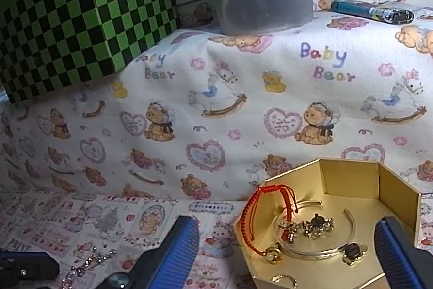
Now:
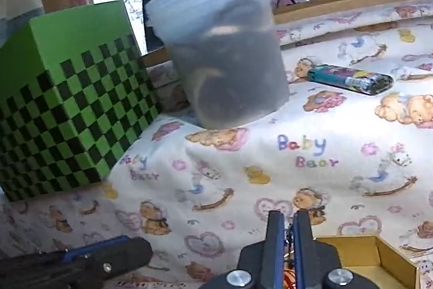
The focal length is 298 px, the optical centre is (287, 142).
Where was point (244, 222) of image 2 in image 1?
[251, 133]
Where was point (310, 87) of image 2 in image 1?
[333, 14]
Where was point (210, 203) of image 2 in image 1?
[220, 109]
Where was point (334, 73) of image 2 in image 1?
[357, 5]
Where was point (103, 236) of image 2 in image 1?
[101, 142]
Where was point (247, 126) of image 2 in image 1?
[271, 33]
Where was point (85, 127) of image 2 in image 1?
[109, 19]
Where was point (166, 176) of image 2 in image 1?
[182, 75]
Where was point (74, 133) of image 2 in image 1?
[98, 21]
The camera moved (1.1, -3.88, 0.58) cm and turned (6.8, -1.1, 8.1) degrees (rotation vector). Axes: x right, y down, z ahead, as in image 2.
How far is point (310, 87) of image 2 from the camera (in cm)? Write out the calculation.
Same point in image 1: (333, 14)
Lens distortion: too large to triangulate
Estimated depth ≈ 23.4 cm
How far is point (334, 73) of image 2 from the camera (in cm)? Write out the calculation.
Same point in image 1: (357, 5)
Lens distortion: too large to triangulate
Estimated depth ≈ 22.2 cm
